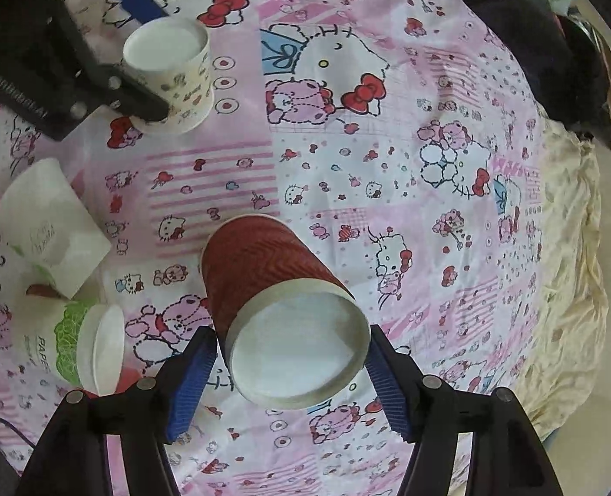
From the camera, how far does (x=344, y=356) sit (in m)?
0.103

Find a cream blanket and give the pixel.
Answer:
(569,277)

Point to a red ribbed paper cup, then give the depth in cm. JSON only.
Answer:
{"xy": [265, 273], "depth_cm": 9.9}

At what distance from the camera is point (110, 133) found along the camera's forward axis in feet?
0.492

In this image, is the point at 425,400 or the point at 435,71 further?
the point at 435,71

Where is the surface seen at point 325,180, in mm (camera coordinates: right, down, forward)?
(17, -58, 225)

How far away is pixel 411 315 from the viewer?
27.1cm

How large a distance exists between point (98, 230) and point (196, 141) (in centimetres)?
9.8

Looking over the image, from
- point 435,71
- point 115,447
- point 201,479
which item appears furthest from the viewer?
point 435,71

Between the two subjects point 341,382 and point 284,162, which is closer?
point 341,382

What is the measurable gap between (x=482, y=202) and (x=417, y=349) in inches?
8.34

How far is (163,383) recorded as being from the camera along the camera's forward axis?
0.068 m

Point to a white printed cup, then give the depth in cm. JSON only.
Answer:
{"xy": [170, 73], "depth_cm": 10.8}

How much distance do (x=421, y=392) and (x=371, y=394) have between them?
23.1 centimetres

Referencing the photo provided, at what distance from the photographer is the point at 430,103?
0.256 m

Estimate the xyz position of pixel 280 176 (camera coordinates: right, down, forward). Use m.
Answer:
(-0.019, -0.057, 0.209)

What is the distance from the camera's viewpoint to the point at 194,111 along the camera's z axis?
16.0 centimetres

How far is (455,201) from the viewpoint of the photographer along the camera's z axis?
11.24 inches

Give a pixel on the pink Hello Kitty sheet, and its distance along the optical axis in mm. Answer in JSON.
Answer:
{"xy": [387, 169], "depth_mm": 247}

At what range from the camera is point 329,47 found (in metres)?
0.195

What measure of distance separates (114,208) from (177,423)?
167 millimetres
